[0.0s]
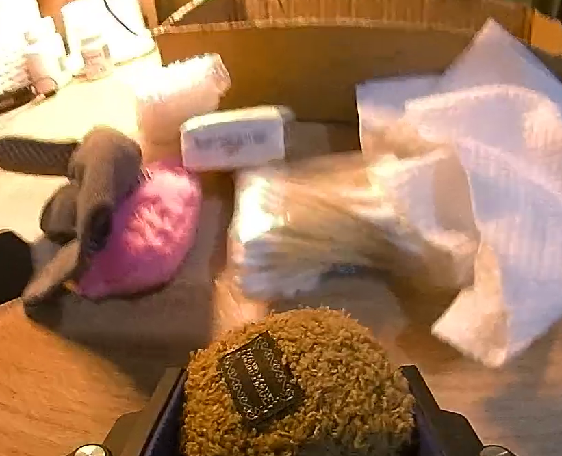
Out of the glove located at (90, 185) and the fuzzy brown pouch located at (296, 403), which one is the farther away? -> The glove.
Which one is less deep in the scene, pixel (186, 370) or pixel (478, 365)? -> Pixel (186, 370).
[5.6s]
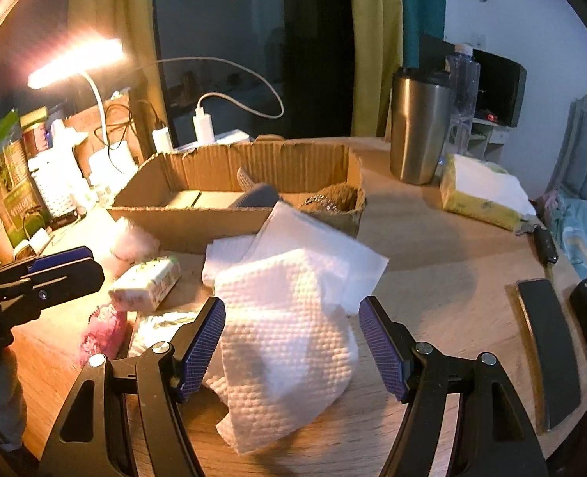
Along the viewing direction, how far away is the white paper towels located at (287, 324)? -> 136 millimeters.
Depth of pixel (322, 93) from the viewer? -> 780 millimeters.
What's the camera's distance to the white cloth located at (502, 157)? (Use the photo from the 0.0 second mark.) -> 147 millimeters.
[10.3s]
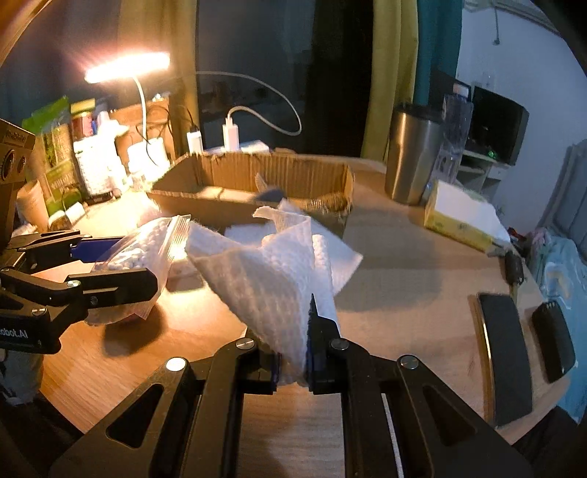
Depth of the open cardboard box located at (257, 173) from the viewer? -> 335 millimeters.
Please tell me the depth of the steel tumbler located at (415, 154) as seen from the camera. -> 289 millimeters.
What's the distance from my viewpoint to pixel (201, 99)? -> 513 millimeters.
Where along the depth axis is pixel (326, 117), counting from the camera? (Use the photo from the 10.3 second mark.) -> 824 millimeters.
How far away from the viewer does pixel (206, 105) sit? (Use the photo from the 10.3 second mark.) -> 547 millimeters.
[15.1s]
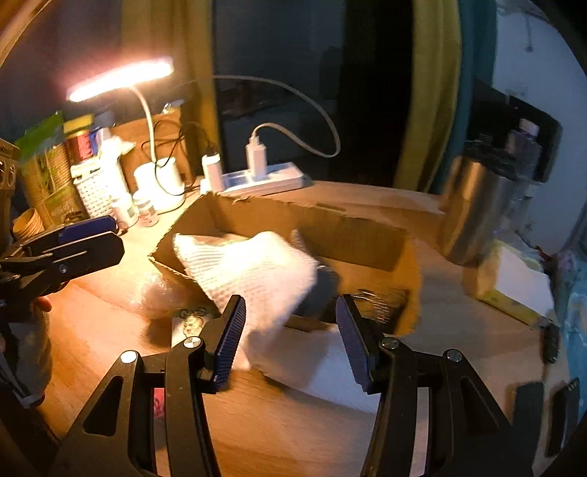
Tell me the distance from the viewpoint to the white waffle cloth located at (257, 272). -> 185 millimeters.
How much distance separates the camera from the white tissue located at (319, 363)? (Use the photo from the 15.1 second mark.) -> 159 millimeters.
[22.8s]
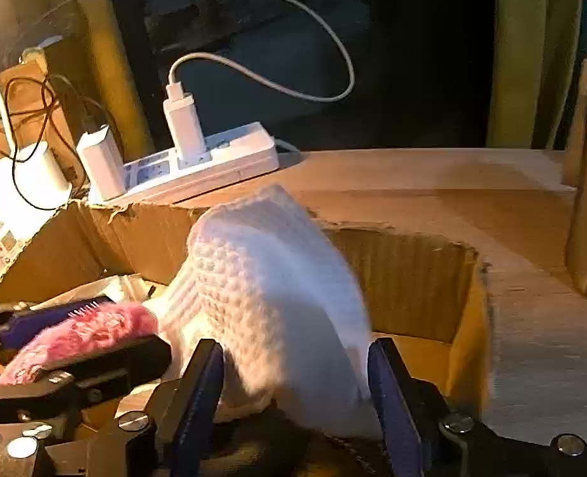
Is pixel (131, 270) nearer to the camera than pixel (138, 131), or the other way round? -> Pixel (131, 270).
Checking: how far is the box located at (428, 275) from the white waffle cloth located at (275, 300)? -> 83 millimeters.
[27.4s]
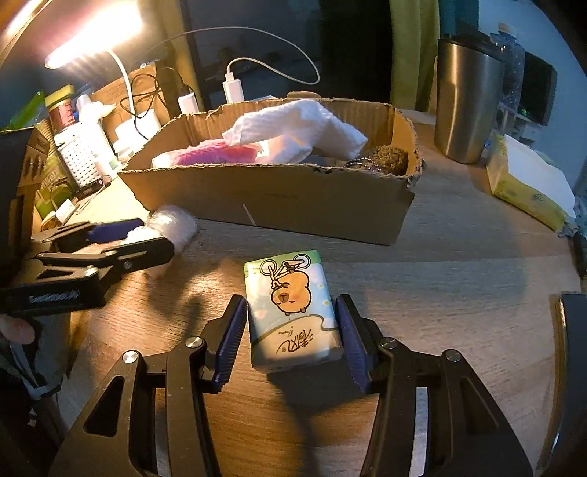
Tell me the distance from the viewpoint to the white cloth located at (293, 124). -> 149 millimeters.
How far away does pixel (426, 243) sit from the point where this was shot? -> 153 millimeters.
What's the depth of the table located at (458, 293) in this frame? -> 122 millimeters.
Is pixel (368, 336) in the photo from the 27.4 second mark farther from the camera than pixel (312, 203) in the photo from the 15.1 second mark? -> No.
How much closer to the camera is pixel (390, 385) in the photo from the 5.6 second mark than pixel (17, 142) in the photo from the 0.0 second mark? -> 114 millimeters.
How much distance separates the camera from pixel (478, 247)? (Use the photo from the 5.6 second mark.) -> 217 millimeters.
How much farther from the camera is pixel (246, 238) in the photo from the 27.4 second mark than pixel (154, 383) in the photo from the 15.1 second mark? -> 120 millimeters.
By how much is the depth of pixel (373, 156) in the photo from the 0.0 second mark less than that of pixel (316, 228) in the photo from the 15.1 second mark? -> 51 millimeters.
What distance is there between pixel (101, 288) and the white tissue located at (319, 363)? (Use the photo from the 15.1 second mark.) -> 312 millimeters.
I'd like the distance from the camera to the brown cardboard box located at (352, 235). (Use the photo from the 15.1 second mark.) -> 250 millimeters.
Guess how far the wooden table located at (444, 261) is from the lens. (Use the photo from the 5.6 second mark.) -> 209 millimeters.
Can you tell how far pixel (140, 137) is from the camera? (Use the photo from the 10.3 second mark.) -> 411 millimeters.
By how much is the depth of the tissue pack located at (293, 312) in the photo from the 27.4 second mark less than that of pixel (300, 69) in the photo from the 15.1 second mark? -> 459 millimeters.
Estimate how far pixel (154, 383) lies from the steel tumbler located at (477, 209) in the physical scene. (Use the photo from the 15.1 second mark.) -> 329 millimeters.
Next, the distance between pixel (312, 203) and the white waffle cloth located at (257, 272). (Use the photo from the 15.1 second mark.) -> 230 millimeters.
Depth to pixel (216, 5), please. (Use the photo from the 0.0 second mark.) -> 314 millimeters.
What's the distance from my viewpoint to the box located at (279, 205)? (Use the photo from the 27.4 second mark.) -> 150 millimeters.
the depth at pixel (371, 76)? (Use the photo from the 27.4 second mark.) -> 631 millimeters.
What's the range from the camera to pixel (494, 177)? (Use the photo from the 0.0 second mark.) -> 131 millimeters.
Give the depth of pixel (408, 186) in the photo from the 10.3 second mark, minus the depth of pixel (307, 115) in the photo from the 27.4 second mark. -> 183 millimeters.
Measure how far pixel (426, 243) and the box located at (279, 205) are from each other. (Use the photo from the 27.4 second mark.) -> 116 millimeters.
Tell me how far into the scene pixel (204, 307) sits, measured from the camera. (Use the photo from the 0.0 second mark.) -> 163 millimeters.
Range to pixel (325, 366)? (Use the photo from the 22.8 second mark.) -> 119 millimeters.
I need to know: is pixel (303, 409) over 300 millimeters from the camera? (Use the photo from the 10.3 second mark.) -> No.
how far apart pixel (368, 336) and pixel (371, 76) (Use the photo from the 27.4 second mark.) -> 885 millimeters.
